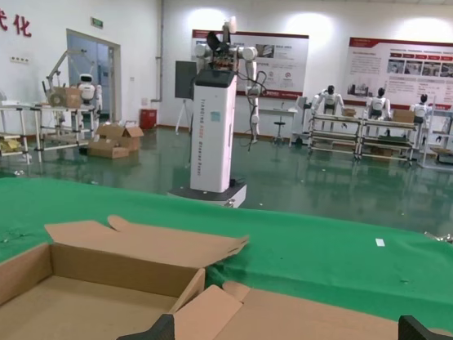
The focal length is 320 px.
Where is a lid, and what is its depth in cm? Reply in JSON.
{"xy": [166, 245], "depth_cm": 59.7}
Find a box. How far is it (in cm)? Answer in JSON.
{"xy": [86, 289], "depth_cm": 45.1}
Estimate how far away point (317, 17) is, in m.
6.357
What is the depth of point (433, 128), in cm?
615.4
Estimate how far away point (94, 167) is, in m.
4.204
